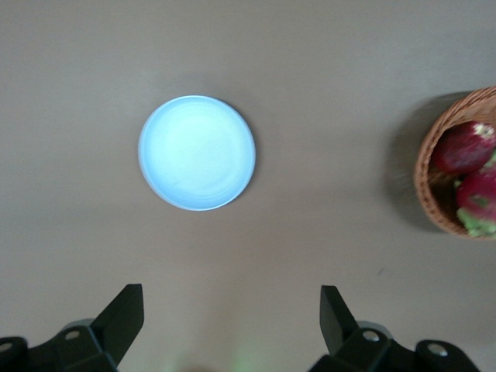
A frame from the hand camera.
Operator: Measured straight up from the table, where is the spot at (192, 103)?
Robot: 1.6 centimetres
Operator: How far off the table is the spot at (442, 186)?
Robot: 1.7 centimetres
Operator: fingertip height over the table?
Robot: 39.2 centimetres
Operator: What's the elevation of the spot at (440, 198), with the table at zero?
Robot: 2.0 centimetres
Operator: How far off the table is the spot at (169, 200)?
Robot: 2.3 centimetres
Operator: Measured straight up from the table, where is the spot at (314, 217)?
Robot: 0.0 centimetres
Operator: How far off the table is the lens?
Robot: 53.5 centimetres
